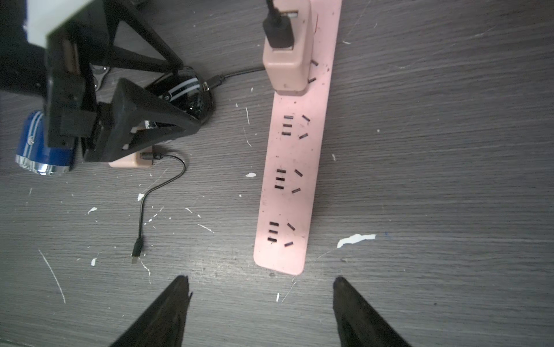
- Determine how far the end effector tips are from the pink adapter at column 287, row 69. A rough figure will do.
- 12 centimeters
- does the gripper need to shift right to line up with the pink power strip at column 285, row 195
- yes
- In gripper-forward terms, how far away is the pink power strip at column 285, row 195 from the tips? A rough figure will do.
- 8 centimeters
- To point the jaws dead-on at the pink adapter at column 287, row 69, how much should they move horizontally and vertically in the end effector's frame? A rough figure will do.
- right: 1 centimeter; up: 9 centimeters
